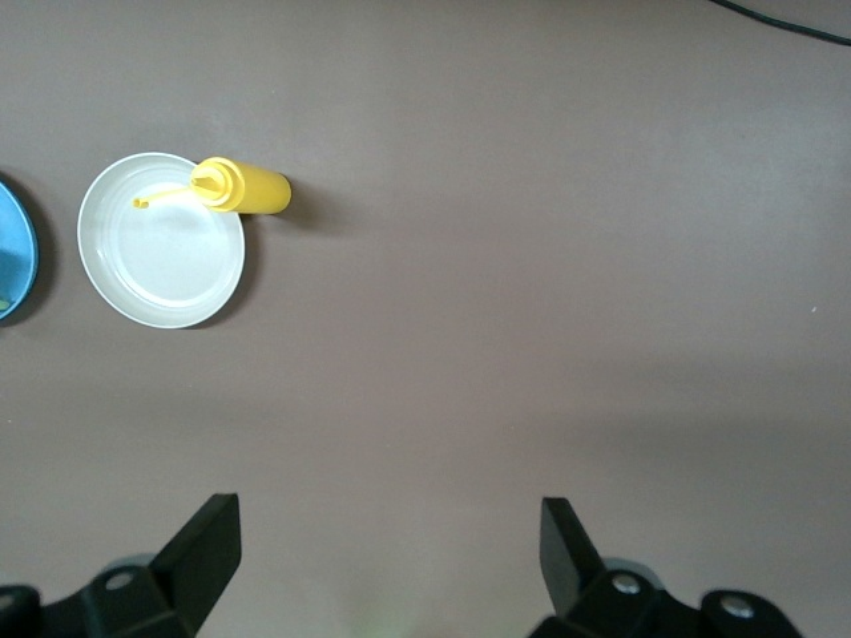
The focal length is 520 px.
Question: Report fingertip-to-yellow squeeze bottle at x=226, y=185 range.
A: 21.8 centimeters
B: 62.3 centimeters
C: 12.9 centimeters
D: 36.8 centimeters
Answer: D: 36.8 centimeters

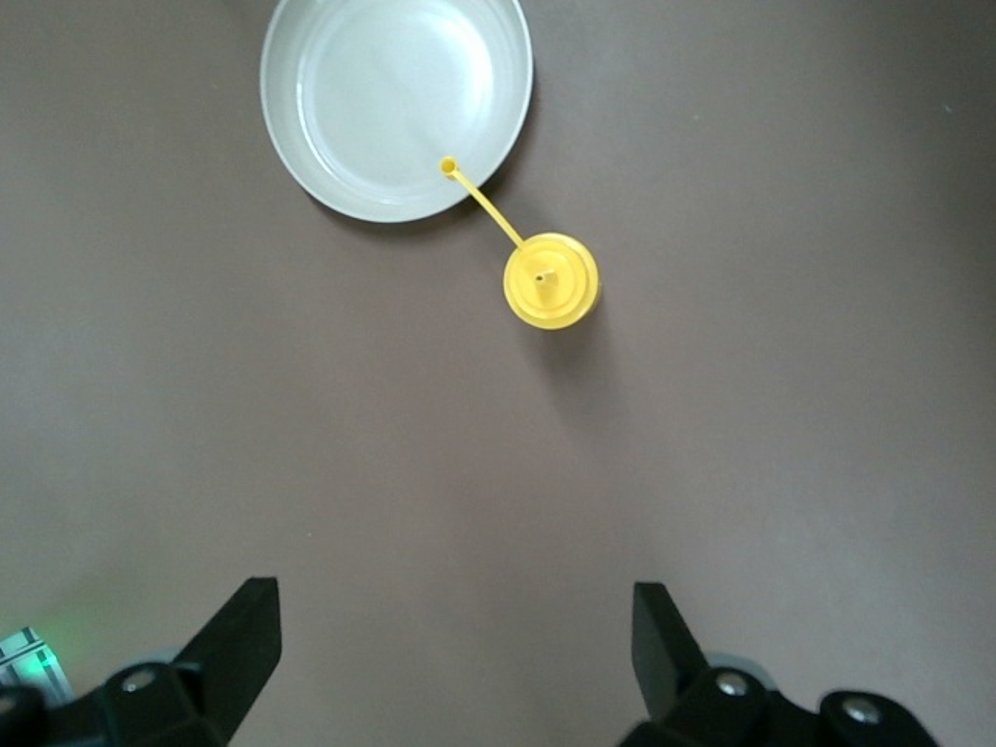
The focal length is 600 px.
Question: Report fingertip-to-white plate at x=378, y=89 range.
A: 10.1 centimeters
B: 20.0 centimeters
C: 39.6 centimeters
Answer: C: 39.6 centimeters

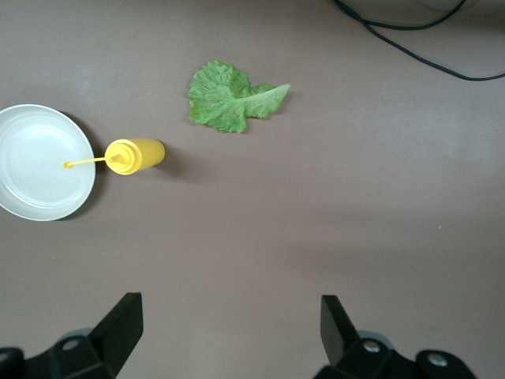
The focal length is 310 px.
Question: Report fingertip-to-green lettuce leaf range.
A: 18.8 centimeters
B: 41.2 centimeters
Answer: B: 41.2 centimeters

